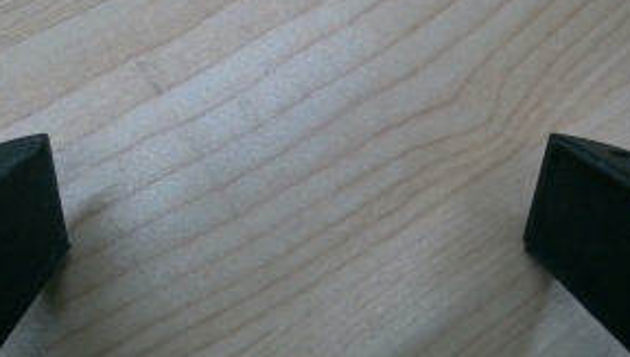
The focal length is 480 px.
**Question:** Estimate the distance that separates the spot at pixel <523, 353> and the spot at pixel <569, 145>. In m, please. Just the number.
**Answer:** 0.041

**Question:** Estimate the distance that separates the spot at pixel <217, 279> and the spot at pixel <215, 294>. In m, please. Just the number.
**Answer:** 0.003

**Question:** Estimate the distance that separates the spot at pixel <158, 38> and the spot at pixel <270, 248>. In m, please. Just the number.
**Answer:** 0.059

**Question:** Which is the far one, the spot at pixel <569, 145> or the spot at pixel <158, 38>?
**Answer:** spot at pixel <158, 38>

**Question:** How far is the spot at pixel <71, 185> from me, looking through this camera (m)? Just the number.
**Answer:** 0.097

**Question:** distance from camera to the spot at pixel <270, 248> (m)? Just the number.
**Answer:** 0.098

